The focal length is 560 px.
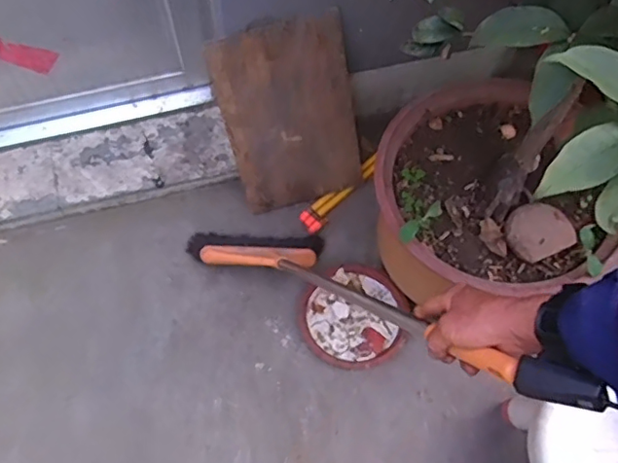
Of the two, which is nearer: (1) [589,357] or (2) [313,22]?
(1) [589,357]

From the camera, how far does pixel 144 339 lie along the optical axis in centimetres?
126.7

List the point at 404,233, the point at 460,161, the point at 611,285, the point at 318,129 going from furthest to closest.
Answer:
1. the point at 318,129
2. the point at 460,161
3. the point at 404,233
4. the point at 611,285

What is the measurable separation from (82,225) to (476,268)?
0.947 meters

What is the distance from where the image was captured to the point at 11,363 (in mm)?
1225

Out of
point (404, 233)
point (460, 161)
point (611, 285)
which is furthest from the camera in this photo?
point (460, 161)

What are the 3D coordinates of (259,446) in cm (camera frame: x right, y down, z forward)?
(-10.6, 45.7, 118.5)

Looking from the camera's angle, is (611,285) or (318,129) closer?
(611,285)

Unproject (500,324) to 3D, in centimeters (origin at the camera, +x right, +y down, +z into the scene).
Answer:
(18.0, 8.8, 54.2)

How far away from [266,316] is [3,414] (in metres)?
0.610

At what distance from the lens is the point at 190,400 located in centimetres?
121.5

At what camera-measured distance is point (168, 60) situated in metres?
1.383

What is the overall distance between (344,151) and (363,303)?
2.100 feet

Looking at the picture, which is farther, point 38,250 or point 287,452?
point 38,250

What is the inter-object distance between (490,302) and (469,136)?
69.5cm

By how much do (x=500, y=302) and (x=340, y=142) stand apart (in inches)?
33.84

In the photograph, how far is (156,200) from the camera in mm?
1427

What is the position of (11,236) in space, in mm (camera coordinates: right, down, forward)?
(-745, 13, 1361)

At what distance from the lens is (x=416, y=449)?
3.959 feet

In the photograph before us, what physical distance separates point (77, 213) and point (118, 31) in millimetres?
459

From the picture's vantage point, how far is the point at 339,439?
119.4 centimetres

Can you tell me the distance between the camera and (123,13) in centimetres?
126.3

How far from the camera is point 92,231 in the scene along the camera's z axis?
137.9 centimetres
